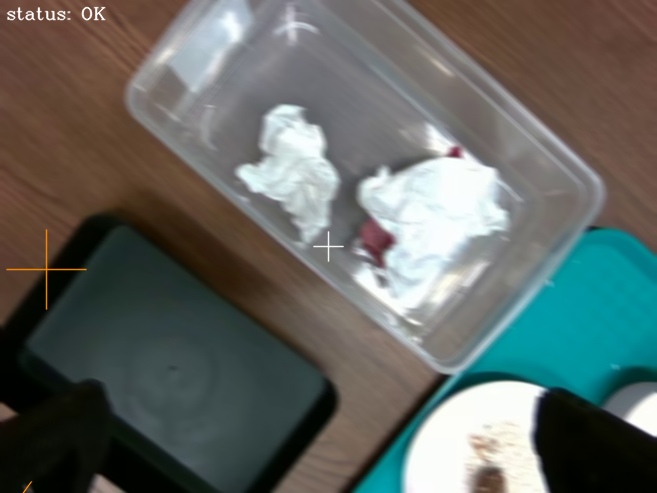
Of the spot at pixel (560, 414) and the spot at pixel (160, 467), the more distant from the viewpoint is the spot at pixel (160, 467).
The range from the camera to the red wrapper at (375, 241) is 38.1 cm.
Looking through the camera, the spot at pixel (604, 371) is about 43.1 cm away.
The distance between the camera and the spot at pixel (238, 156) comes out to 41.2 cm.
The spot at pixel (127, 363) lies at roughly 40.9 cm from the camera.
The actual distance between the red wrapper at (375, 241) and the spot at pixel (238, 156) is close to 15.0 cm.
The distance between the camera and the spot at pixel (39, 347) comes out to 40.5 cm.
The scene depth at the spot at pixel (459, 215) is 37.6 cm.
